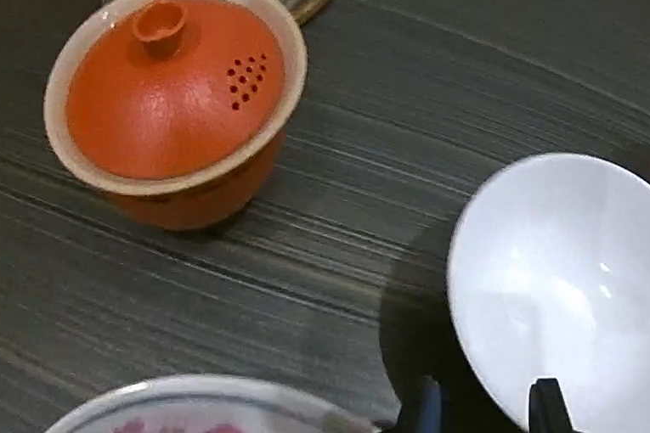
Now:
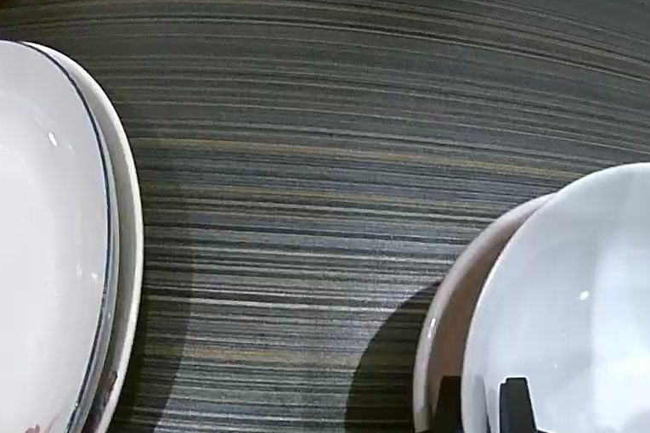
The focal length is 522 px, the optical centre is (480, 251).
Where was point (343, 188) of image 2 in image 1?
out of view
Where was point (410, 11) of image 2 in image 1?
out of view
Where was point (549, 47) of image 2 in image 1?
out of view
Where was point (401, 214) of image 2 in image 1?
out of view
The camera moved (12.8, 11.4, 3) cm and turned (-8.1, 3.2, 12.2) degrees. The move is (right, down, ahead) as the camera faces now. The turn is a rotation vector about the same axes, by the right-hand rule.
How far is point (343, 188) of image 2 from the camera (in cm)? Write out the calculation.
Match in image 1: out of view, so can't triangulate
Estimated depth ≈ 18.8 cm
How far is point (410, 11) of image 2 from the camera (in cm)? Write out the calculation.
Match in image 1: out of view, so can't triangulate
Estimated depth ≈ 22.3 cm
